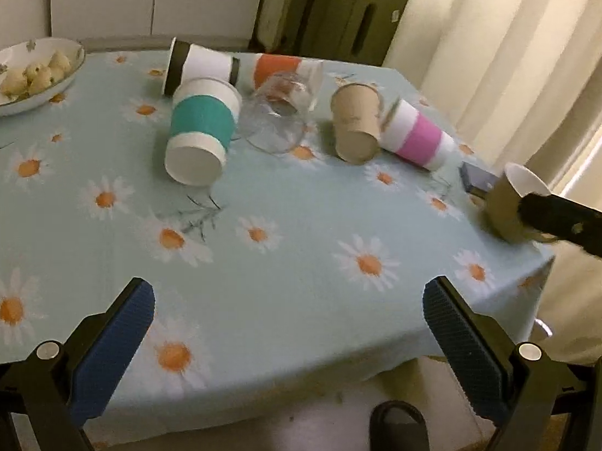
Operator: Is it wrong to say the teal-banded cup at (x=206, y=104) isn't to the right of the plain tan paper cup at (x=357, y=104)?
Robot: no
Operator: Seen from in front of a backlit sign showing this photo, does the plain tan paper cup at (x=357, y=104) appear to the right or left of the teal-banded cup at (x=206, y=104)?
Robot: right
